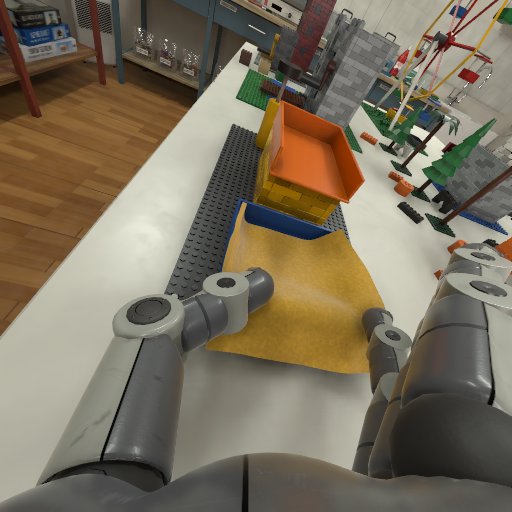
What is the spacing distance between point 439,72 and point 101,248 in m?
3.36

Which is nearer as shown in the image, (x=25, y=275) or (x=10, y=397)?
(x=10, y=397)

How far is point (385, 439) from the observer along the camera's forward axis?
0.217ft

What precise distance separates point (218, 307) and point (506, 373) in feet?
0.32

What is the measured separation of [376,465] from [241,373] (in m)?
0.10

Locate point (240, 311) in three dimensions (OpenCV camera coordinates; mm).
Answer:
(-8, 30, 124)

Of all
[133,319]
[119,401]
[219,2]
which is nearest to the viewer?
[119,401]

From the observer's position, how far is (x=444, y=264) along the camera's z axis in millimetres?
352

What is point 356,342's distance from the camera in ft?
0.56

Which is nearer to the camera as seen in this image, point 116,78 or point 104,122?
point 104,122

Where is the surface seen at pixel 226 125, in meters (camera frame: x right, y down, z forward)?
(-0.050, -0.222, 0.389)

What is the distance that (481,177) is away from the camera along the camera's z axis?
1.701 ft

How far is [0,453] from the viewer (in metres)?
0.10

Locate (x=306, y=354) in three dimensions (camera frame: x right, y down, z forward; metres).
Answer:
(0.037, 0.071, 0.165)

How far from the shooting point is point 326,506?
0.081 ft

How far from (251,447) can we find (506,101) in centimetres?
385.7

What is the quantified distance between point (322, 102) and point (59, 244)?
1.14 meters

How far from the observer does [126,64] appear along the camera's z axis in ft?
7.71

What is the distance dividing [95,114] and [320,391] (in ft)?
7.24

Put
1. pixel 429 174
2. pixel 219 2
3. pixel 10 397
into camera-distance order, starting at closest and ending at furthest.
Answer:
pixel 10 397
pixel 429 174
pixel 219 2

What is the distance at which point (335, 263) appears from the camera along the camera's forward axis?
0.724 ft

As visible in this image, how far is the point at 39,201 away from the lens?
1073 mm
